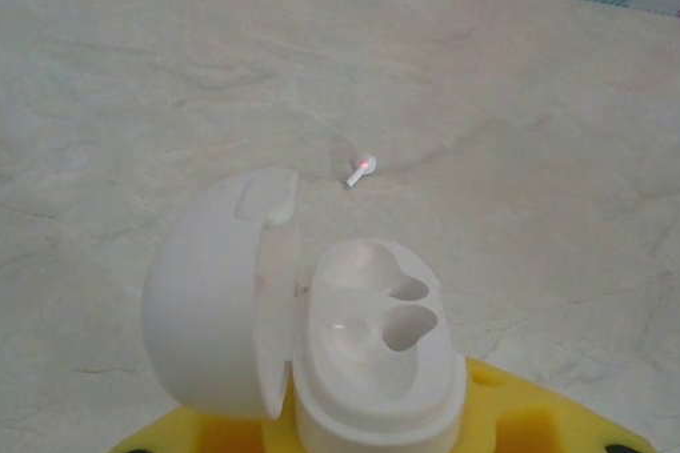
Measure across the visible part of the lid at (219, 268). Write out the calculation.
Physical size ≈ 3.0 cm
Endpoints: (213, 412), (224, 180)
Size in the image = √((224 − 213)² + (412 − 180)²) = 232 px
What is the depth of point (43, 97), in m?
0.36
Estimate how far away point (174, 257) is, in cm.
6.2
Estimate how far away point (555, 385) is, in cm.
31.6
